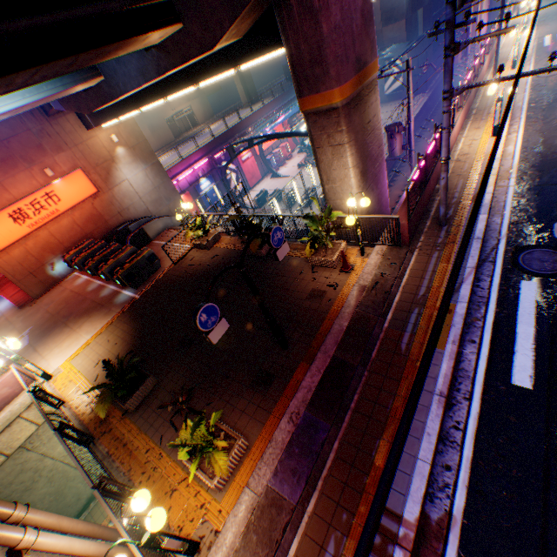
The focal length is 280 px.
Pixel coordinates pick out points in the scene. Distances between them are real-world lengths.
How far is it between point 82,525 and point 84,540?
21.4 inches

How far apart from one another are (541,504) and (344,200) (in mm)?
8791

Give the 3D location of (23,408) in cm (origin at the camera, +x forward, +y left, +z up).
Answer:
(1027, 942, -480)

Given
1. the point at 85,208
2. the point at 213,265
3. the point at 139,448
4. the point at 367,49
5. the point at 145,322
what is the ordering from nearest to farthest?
1. the point at 139,448
2. the point at 367,49
3. the point at 145,322
4. the point at 213,265
5. the point at 85,208

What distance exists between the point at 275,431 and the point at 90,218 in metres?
18.7

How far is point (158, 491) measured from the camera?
6.27 metres

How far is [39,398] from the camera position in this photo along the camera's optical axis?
875cm

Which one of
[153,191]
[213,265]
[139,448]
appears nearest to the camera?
[139,448]

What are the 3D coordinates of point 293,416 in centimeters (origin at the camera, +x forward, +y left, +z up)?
(643, -35, -319)

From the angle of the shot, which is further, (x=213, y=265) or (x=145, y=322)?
(x=213, y=265)

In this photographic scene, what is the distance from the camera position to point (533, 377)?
229 inches

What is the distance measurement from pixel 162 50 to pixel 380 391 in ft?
39.3

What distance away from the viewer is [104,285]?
49.3 ft

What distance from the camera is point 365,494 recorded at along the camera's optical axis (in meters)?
5.18

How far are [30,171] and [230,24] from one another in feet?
49.6

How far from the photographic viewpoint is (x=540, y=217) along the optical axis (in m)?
8.90

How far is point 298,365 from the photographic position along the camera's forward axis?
7.43m

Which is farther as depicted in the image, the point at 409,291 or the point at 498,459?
the point at 409,291

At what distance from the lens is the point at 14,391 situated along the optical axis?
1028cm

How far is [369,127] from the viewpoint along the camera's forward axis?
9508mm

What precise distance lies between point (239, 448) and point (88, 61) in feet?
34.1

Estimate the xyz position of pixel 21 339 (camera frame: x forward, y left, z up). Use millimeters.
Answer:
(13648, 12603, -3007)

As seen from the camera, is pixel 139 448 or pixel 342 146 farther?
pixel 342 146
